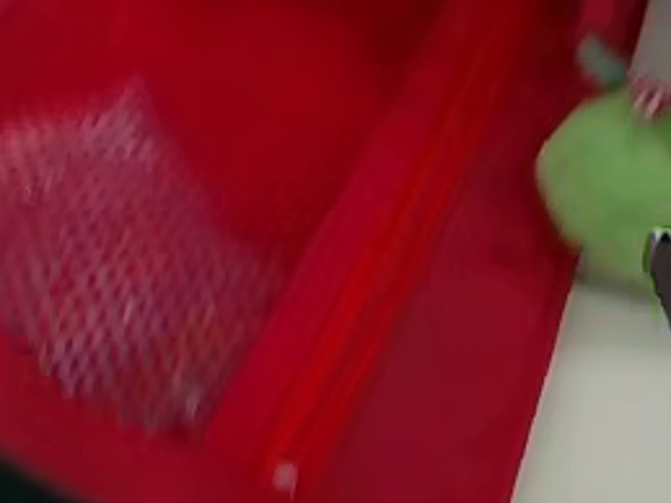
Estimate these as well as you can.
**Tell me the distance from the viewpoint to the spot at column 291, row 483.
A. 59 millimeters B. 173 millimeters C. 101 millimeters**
B

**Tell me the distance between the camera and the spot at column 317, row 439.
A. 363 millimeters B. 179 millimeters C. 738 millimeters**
B

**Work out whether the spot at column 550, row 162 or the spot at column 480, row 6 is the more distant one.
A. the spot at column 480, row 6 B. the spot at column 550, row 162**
A

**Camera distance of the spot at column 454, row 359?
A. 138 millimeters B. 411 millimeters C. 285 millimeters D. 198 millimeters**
D

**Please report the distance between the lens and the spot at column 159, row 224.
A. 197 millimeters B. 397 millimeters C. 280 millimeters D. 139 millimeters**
A

